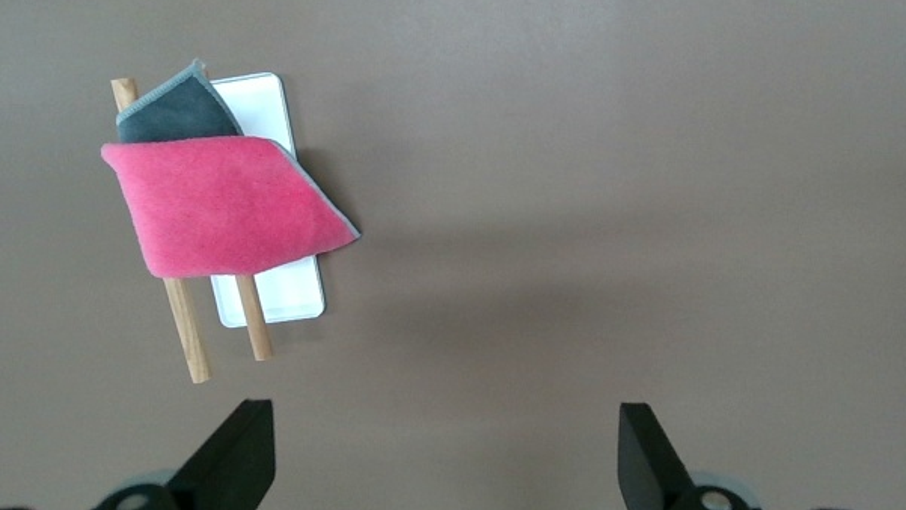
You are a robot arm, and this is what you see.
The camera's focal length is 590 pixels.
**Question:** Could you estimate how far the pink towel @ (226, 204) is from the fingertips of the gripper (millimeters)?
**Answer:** 347 millimeters.

